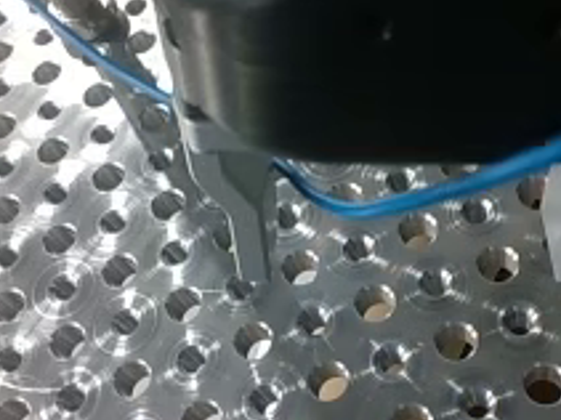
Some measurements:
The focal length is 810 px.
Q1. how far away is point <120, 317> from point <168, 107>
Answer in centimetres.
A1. 5.9

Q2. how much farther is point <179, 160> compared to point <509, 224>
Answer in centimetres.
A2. 3.4

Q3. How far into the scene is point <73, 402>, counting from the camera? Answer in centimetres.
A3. 18.5

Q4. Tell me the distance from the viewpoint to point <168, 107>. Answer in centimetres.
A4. 21.9

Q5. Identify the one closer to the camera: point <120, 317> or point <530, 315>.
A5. point <530, 315>

